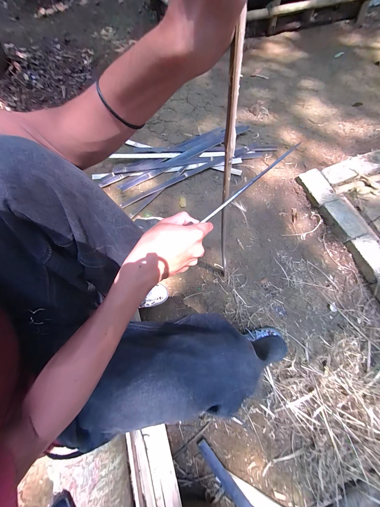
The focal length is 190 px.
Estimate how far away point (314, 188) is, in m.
0.965
